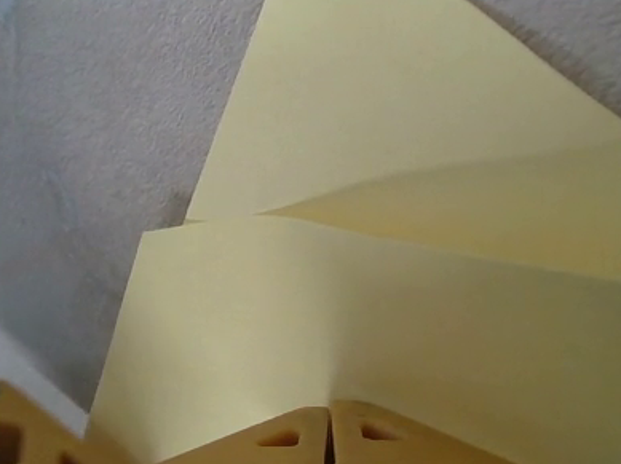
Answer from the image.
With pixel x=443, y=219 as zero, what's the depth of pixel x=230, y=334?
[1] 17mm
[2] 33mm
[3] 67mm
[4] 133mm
2
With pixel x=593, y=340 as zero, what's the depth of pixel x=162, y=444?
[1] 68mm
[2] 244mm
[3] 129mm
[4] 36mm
1
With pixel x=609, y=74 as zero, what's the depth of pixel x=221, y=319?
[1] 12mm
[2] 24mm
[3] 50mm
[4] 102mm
3
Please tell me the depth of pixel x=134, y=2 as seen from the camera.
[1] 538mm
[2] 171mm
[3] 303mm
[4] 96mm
4
